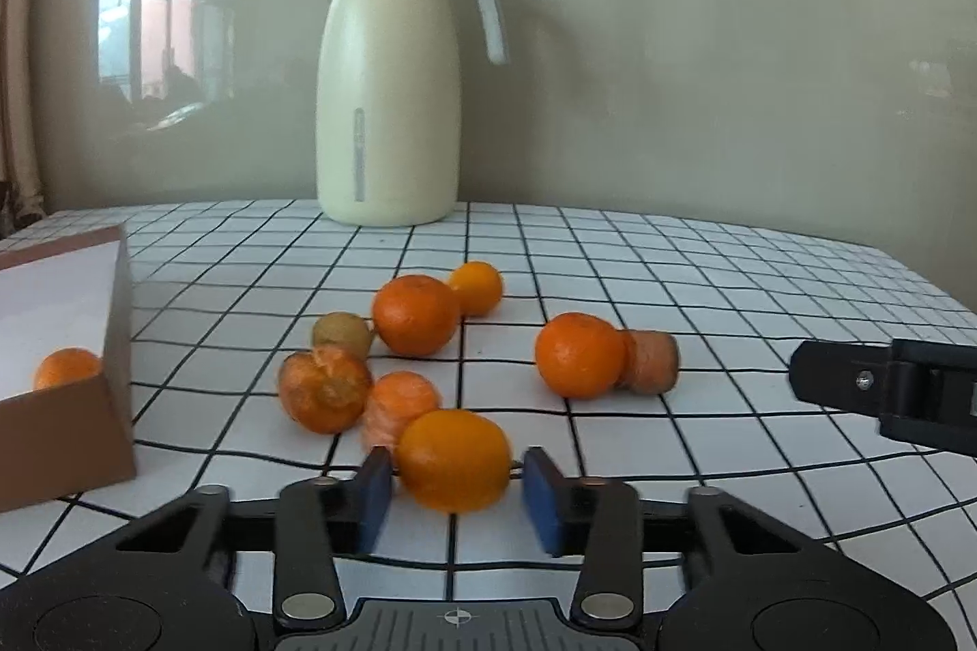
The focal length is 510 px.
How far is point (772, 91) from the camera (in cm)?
47.7
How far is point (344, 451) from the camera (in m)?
0.187
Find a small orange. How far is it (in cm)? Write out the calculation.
Position in the image: (452, 457)
Edges: (452, 409), (452, 512)
Span in the image = 512 − 409 = 103 px
Physical span ≈ 3.2 cm
Distance from the camera = focal length × physical span / span in the image = 510 × 3.2 / 103 = 15.8 cm
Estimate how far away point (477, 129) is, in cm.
52.1
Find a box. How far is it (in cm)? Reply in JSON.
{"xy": [62, 445], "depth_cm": 13.8}
